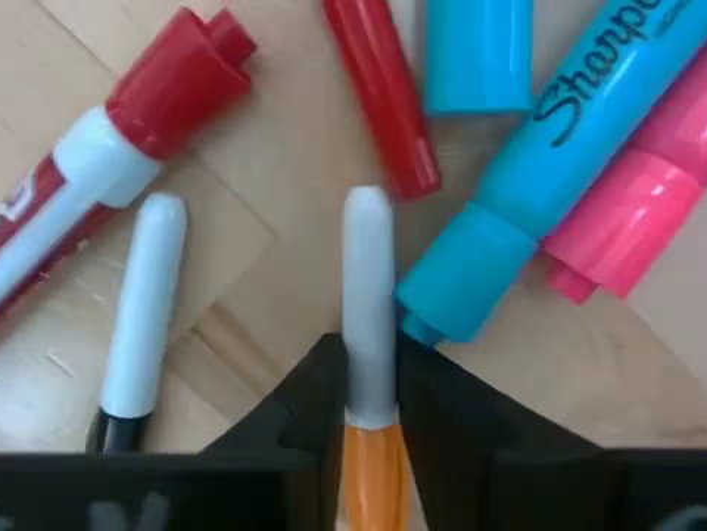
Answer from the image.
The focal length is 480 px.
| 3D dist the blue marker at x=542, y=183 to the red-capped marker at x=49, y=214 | 88 mm |
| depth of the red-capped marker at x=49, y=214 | 85 mm |
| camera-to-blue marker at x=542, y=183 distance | 81 mm |
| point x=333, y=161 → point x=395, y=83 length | 20 mm |
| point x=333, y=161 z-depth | 97 mm |
